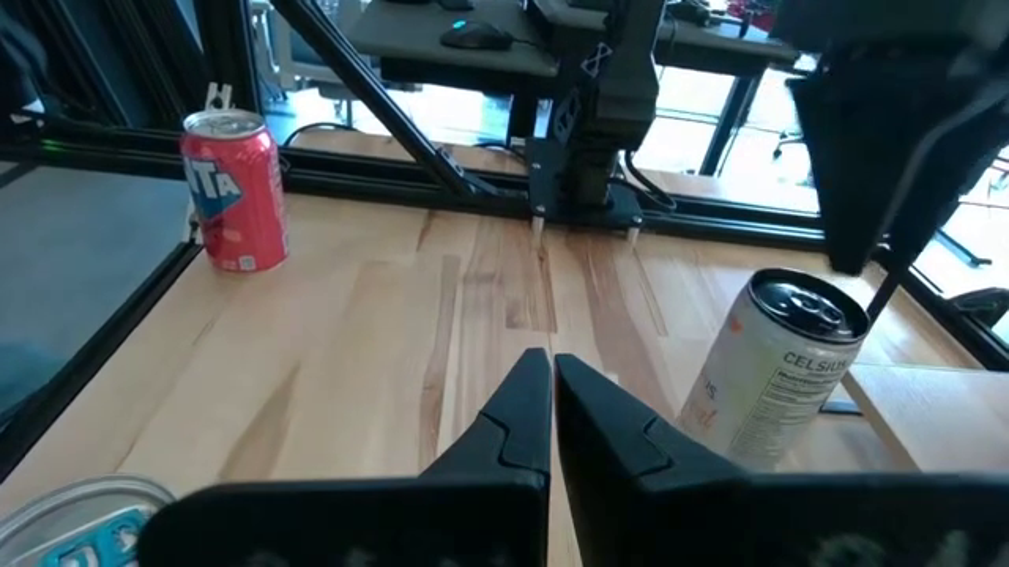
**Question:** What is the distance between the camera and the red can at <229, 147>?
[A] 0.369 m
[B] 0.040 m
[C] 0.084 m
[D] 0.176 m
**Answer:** [A] 0.369 m

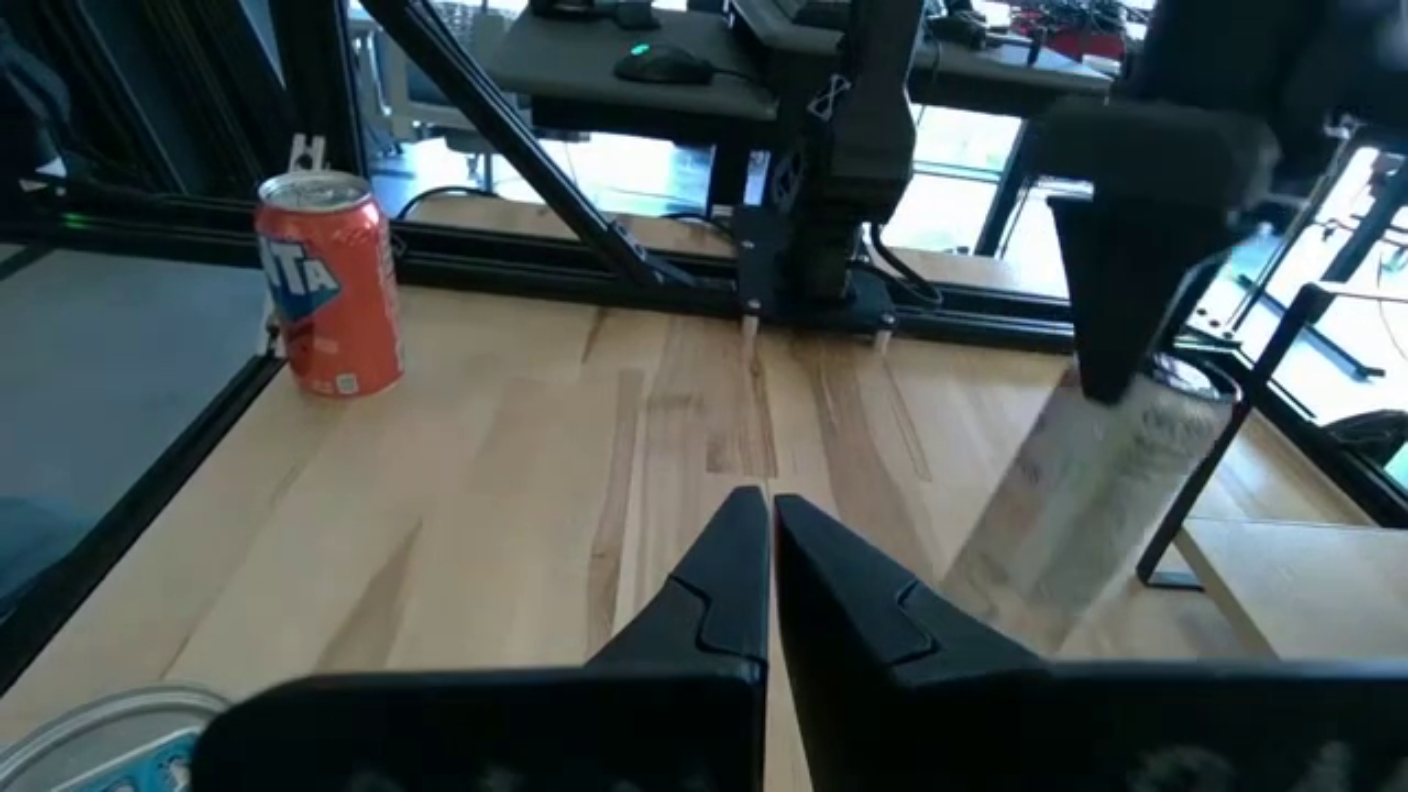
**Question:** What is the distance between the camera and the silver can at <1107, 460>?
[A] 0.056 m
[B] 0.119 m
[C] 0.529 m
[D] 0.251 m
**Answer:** [D] 0.251 m

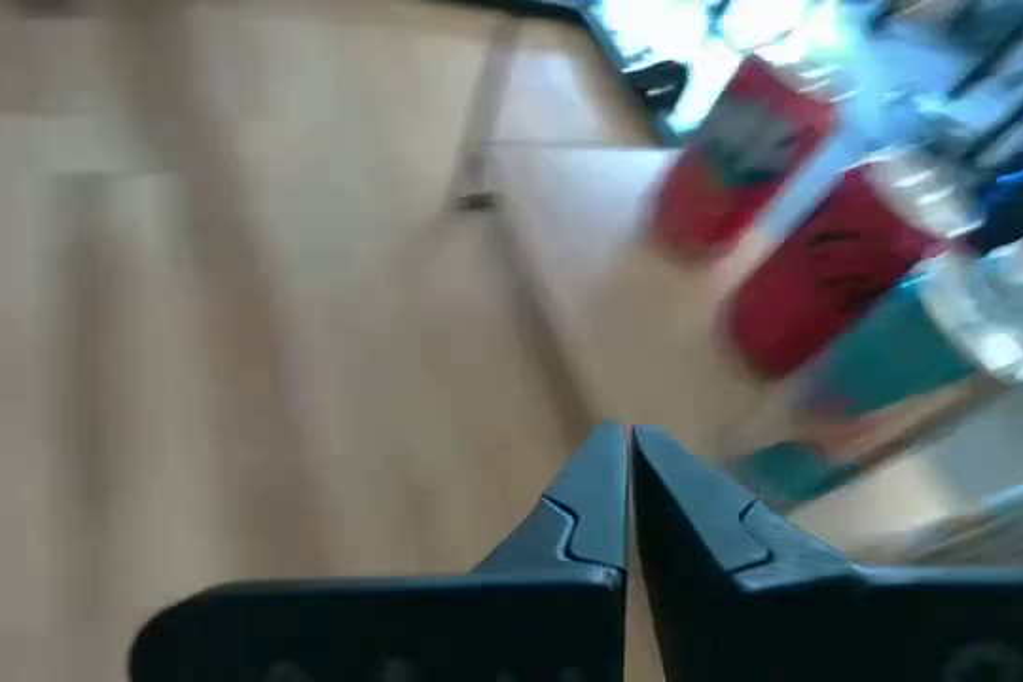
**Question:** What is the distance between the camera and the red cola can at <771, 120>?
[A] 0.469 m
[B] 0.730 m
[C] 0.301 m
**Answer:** [C] 0.301 m

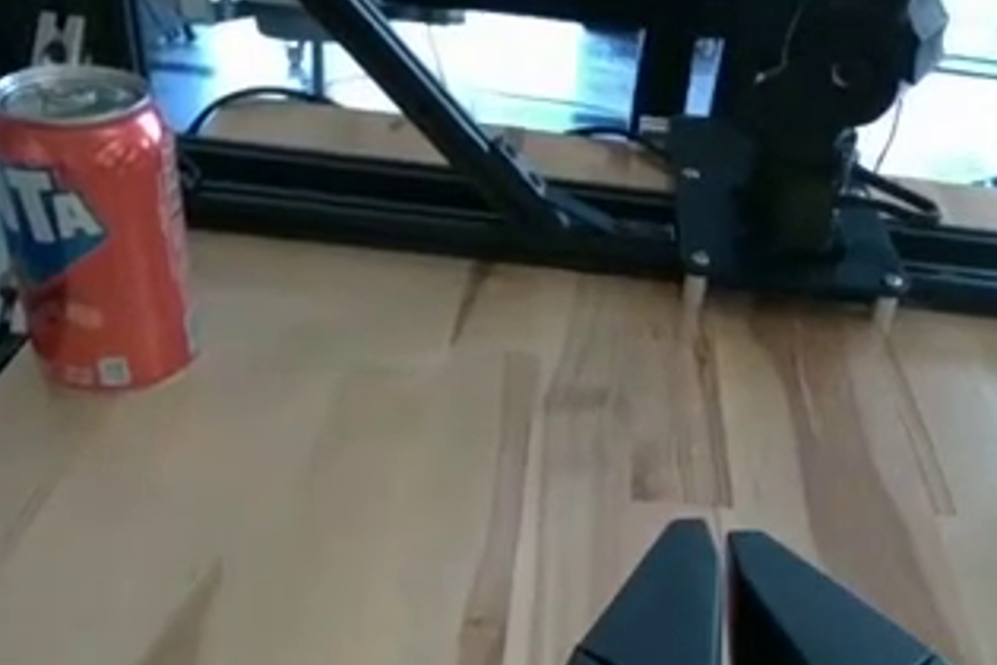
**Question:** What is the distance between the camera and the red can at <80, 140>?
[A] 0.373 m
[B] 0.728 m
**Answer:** [A] 0.373 m

